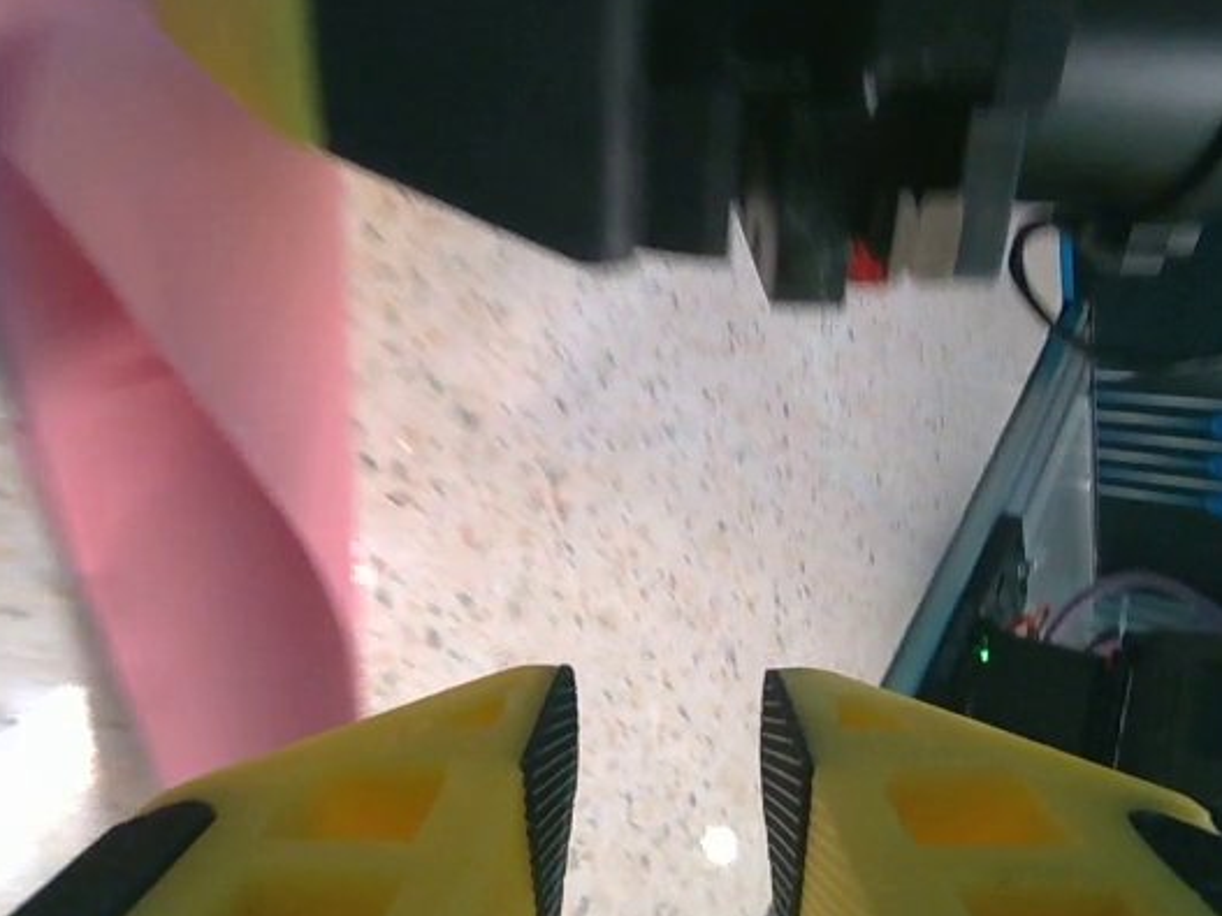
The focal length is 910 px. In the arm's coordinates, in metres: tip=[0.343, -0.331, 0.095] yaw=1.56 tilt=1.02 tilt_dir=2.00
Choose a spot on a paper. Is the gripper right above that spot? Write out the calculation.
Paper: pixel (193, 427)
Where the gripper would land: (234, 566)
Offset right in the image: about -0.005 m
Offset up in the image: about 0.023 m
Image right, in the arm's axes = (cos(yaw), sin(yaw)) = (cos(1.56), sin(1.56)) = (0.011, 1.000)
Image up, in the arm's axes = (-sin(yaw), cos(yaw)) = (-1.000, 0.011)
Move = offset right * image right + offset up * image up = -0.005 * (0.011, 1.000) + 0.023 * (-1.000, 0.011) = (-0.023, -0.005) m
New position = tip + move = (0.343, -0.331) + (-0.023, -0.005) = (0.320, -0.336) m
Length of the move = sqrt((-0.023)^2 + (-0.005)^2) = 0.024 m
Lined up (within 0.02 m)? 0.024 >= 0.02, so no
